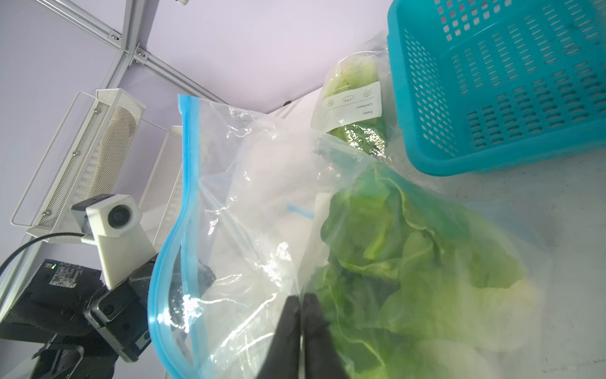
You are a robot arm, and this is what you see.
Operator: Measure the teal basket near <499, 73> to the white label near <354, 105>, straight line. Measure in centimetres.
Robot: 18.2
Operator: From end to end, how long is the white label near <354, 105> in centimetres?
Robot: 9.0
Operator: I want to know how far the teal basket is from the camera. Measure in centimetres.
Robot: 26.7
